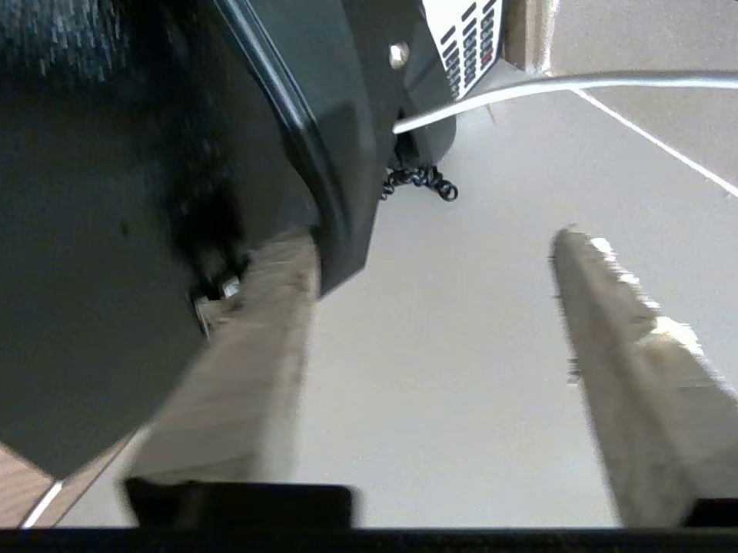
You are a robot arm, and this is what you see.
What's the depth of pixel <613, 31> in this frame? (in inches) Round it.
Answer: Roughly 13 in from the viewpoint.
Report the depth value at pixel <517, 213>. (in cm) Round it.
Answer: Estimated at 46 cm.
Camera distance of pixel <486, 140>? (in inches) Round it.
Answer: 19 in.
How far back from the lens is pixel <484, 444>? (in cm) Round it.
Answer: I'd estimate 42 cm.
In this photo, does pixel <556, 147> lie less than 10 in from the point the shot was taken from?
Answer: no
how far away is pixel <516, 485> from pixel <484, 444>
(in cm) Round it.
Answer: Straight line: 4 cm.
